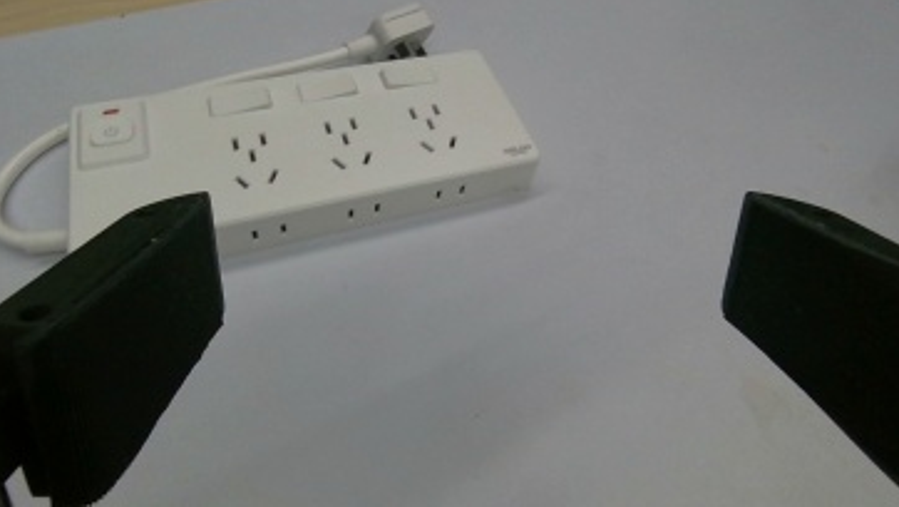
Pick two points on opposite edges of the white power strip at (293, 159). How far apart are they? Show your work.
Real span ≈ 21.0 cm
Opposite edges: (70, 191), (522, 127)
Span in pixels = √((522 - 70)² + (191 - 127)²) = 457 px
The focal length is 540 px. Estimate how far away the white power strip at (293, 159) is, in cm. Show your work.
Depth = focal length × real span / span in pixels = 540 × 21.0 / 457 = 24.8 cm
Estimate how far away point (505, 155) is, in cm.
26.8
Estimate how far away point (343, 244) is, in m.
0.257
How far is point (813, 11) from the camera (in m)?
0.432
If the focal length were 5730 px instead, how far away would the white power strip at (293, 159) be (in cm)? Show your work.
Depth = focal length × real span / span in pixels = 5730 × 21.0 / 457 = 263.3 cm
